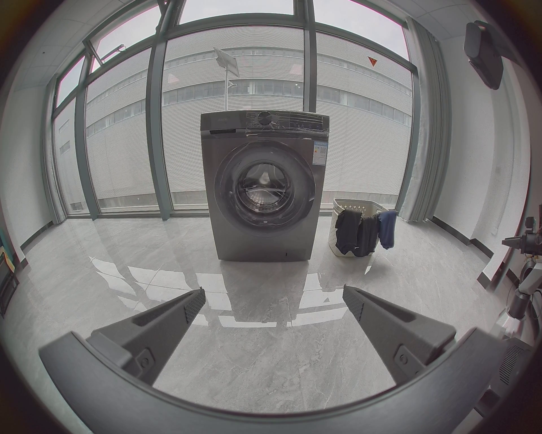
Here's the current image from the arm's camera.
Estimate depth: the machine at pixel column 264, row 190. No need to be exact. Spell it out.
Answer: seventy centimetres
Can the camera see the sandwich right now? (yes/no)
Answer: no
